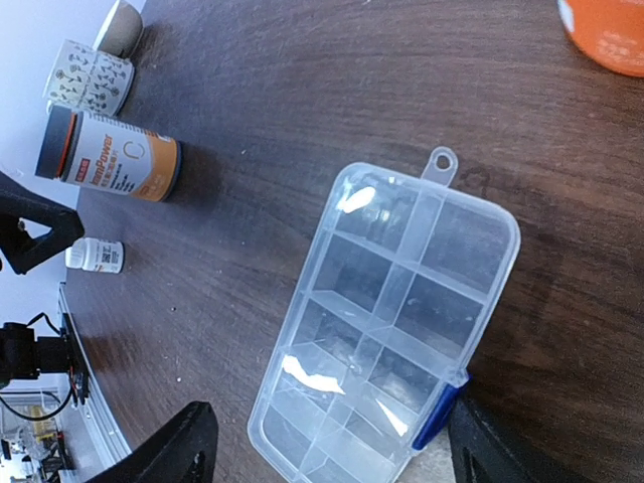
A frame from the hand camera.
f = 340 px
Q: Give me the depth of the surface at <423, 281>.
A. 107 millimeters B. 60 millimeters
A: A. 107 millimeters
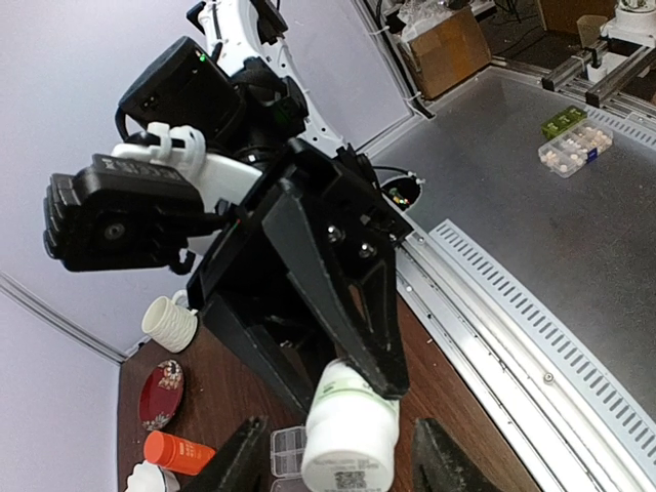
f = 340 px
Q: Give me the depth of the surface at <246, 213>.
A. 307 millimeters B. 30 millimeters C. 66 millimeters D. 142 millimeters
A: D. 142 millimeters
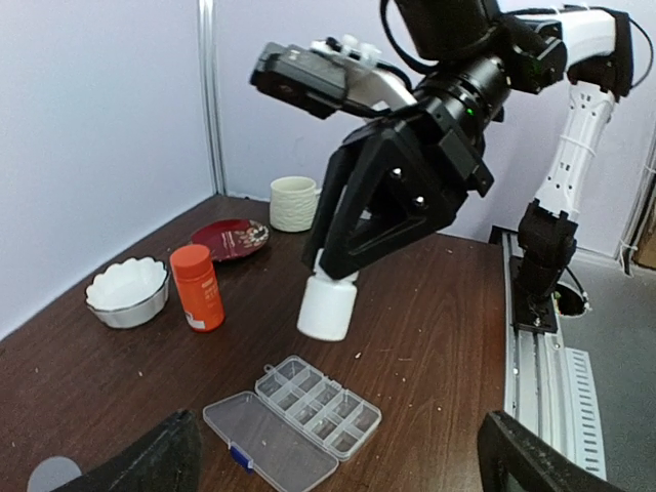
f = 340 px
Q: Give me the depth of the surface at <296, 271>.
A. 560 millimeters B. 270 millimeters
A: A. 560 millimeters
